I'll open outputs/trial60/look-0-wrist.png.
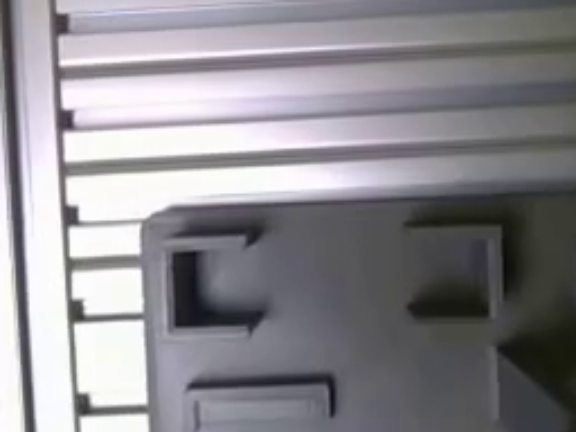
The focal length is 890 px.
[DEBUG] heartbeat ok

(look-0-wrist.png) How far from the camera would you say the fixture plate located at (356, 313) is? 36.2 centimeters
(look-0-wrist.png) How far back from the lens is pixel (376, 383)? 36.2 centimeters
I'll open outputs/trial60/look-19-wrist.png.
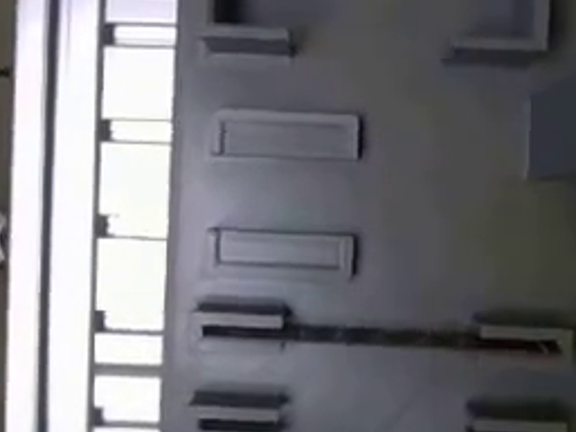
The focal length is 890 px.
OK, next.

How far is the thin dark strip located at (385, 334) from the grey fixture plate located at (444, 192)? 6.2 centimeters
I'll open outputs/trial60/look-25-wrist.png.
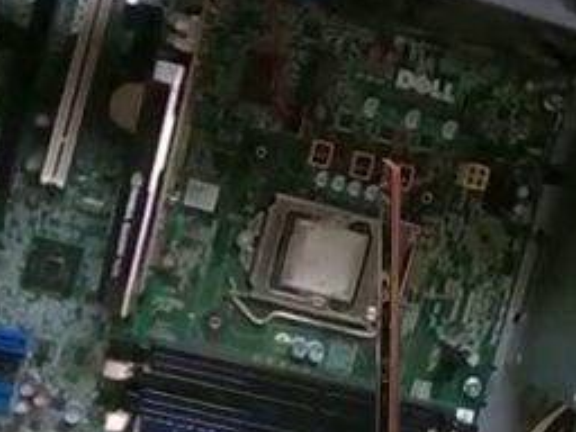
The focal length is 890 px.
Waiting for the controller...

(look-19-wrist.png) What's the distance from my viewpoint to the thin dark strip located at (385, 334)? 35.7 centimeters
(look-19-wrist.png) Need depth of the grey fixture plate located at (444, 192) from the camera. 35.6 centimeters
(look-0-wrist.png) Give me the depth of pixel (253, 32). 36.7 centimeters
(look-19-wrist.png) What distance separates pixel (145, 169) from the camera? 36.9 centimeters
